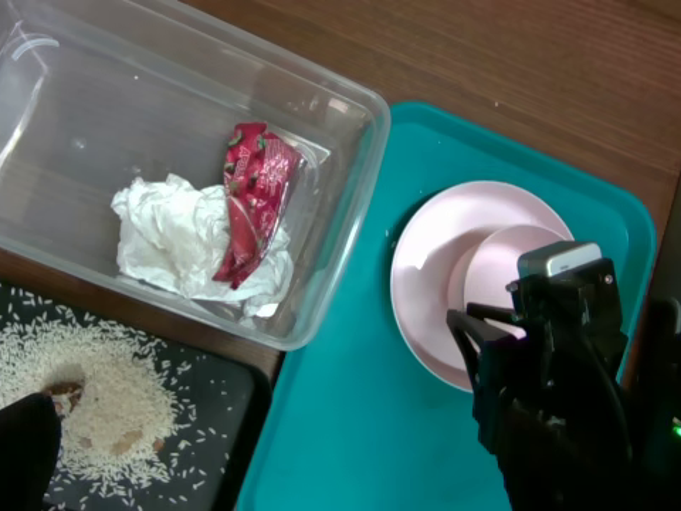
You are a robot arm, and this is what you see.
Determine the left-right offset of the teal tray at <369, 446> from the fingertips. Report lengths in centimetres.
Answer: 7.7 centimetres right
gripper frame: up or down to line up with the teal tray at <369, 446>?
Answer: down
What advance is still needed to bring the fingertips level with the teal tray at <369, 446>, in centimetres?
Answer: 21.4 centimetres
